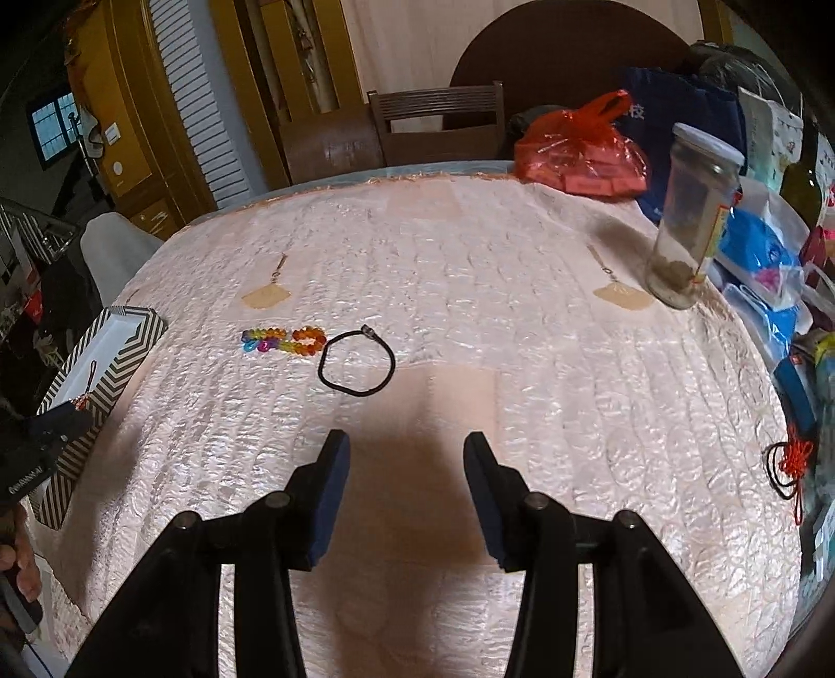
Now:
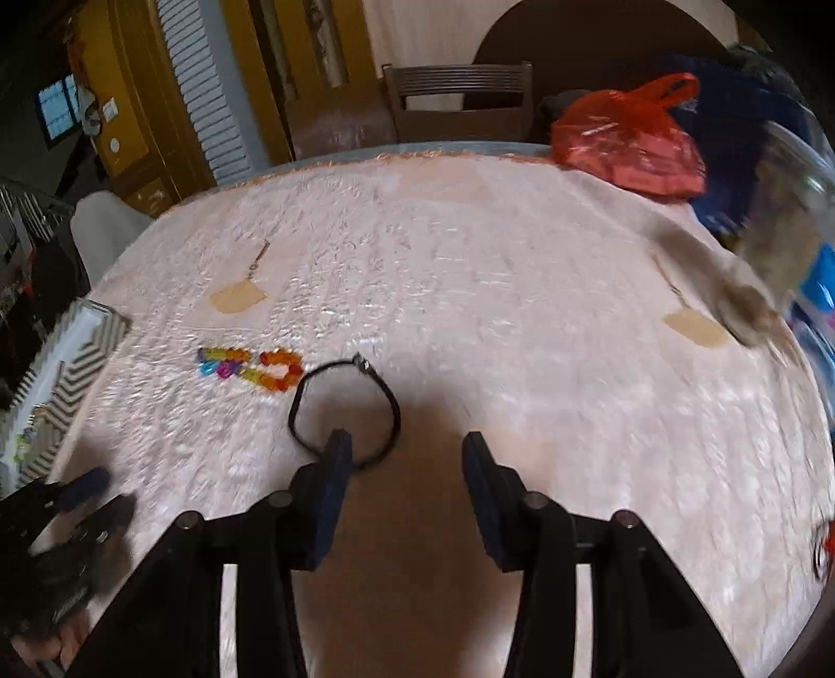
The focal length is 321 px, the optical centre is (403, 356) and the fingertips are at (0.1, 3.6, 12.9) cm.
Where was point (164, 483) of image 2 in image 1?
[218, 429]
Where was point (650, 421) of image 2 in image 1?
[575, 359]
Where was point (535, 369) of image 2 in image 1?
[487, 328]
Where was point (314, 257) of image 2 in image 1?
[325, 265]
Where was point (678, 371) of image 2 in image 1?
[602, 325]
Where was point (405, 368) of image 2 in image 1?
[397, 332]
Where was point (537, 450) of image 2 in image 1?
[487, 377]
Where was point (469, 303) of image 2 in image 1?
[442, 290]
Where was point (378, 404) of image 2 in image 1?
[380, 356]
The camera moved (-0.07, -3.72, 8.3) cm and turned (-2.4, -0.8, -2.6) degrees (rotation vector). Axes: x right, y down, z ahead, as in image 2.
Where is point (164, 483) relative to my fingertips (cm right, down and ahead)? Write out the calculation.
Same point in image 1: (218, 429)
Lens distortion: too large to triangulate
Depth by eye: about 15.0 cm
Right of the camera: about -15.2 cm
Down from the camera: about 8.1 cm
From the fingertips = (right, down, depth) - fingertips = (-15.2, 8.1, 15.0) - (0.1, 3.6, 12.9) = (-15.3, 4.5, 2.1) cm
Between the fingers? no
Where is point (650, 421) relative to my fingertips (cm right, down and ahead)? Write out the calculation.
Same point in image 1: (575, 359)
Lens distortion: too large to triangulate
Depth by eye: about 13.4 cm
Right of the camera: about 13.5 cm
Down from the camera: about 3.5 cm
From the fingertips = (right, down, depth) - fingertips = (13.5, 3.5, 13.4) - (0.1, 3.6, 12.9) = (13.4, -0.1, 0.5) cm
Between the fingers? no
